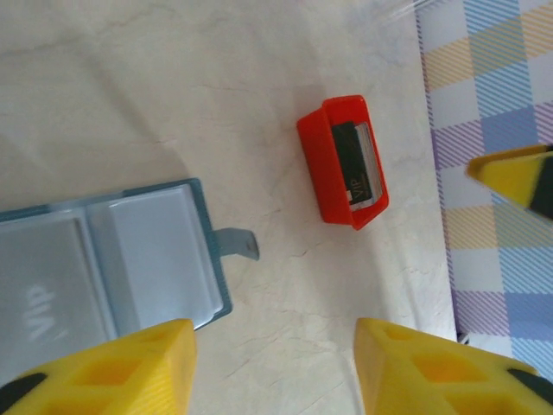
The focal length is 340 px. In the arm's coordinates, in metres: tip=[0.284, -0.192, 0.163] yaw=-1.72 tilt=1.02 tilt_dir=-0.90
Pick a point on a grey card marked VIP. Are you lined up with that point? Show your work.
Grey card marked VIP: pixel (46, 309)
Spot straight below the gripper: (86, 311)
Error right in the image ≈ -0.020 m
Error up in the image ≈ 0.002 m
Image right, in the arm's axes = (cos(yaw), sin(yaw)) = (cos(-1.72), sin(-1.72)) = (-0.149, -0.989)
Image up, in the arm's axes = (-sin(yaw), cos(yaw)) = (0.989, -0.149)
Move = error right × image right + error up × image up = -0.020 × (-0.149, -0.989) + 0.002 × (0.989, -0.149) = (0.005, 0.019) m
Goal = tip + move = (0.284, -0.192) + (0.005, 0.019) = (0.289, -0.173) m
Length of the move = √(0.005² + 0.019²) = 0.01965 m
Lined up (within 0.02 m)? 0.01965 < 0.02, so yes
